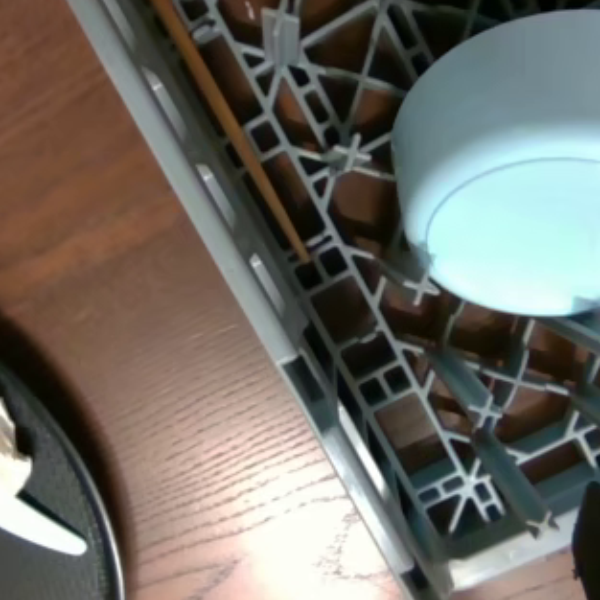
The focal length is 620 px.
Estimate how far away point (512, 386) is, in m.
0.297
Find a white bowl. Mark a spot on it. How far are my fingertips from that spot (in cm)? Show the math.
Where the fingertips would meet: pixel (257, 537), depth ≈ 9.5 cm
White bowl: pixel (564, 127), depth ≈ 18.3 cm
Forward = object depth - fingertip depth = 18.3 - 9.5 = 8.8 cm
Right of the fingertips ≈ 9.1 cm
Down from the fingertips ≈ -8.9 cm
Distance = sqrt(forward^2 + right^2 + down^2) = sqrt(8.8^2 + 9.1^2 + (-8.9)^2) = 15.5 cm
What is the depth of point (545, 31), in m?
0.194
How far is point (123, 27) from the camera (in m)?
0.224
